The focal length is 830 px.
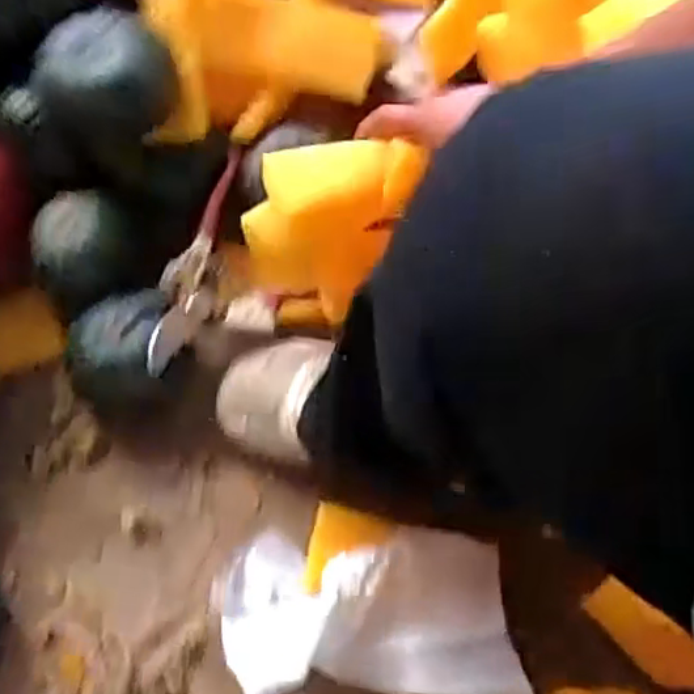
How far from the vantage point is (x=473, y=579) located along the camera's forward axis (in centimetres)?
57.7

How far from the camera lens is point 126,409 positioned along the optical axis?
651mm

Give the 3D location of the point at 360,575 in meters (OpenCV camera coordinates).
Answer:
(0.009, 0.162, 0.572)

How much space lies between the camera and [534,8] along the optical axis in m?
0.672

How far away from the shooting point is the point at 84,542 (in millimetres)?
619

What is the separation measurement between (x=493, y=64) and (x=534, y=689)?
48.4 centimetres

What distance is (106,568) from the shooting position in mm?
620

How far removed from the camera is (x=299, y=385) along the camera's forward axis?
612mm

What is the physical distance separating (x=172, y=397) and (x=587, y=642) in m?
0.362

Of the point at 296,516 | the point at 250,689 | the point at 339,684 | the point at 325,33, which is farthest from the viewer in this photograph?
the point at 325,33

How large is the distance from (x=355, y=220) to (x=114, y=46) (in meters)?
0.235

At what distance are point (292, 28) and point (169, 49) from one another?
110mm

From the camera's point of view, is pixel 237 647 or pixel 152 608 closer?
pixel 237 647

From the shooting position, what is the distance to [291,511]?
25.01 inches

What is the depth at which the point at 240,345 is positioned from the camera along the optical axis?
25.68 inches

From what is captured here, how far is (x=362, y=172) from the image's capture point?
568mm

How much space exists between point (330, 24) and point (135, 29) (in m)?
0.161

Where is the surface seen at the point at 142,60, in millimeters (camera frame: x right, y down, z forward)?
(-160, -219, 662)

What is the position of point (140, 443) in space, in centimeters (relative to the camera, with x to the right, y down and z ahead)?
(-16.7, 7.8, 65.8)

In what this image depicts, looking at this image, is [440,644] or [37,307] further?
[37,307]

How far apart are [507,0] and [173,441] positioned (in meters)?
0.428

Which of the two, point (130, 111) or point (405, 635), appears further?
point (130, 111)

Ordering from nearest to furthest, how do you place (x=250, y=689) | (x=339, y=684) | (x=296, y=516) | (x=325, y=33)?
(x=250, y=689)
(x=339, y=684)
(x=296, y=516)
(x=325, y=33)
